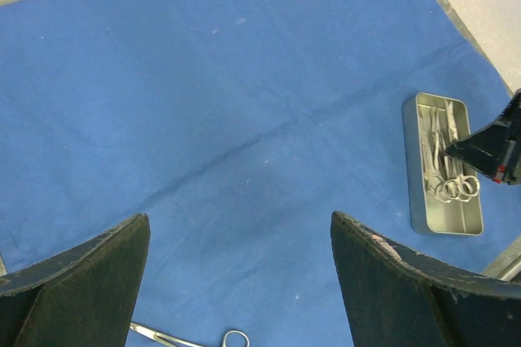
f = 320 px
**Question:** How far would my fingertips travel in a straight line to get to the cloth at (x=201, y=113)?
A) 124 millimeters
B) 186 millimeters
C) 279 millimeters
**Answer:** C)

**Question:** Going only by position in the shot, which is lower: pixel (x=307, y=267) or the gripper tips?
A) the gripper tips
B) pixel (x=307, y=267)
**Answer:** B)

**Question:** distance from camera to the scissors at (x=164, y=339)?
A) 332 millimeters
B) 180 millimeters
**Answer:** A)

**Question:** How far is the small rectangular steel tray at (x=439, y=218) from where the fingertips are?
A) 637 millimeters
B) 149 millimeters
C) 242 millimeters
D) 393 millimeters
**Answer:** D)

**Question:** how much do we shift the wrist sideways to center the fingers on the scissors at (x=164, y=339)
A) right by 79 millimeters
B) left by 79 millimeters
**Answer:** B)

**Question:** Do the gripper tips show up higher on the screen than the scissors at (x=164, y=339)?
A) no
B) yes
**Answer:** B)

